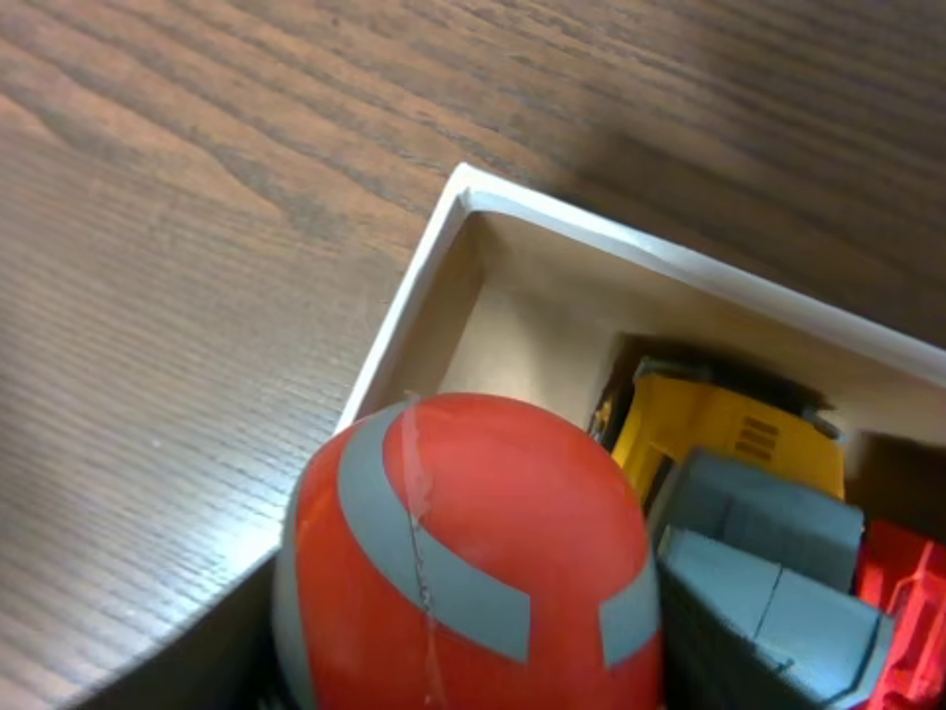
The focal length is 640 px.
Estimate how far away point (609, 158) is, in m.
0.202
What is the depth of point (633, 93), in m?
0.202
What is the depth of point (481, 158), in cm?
20.5
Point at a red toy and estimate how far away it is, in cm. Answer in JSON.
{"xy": [470, 594], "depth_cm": 6.2}
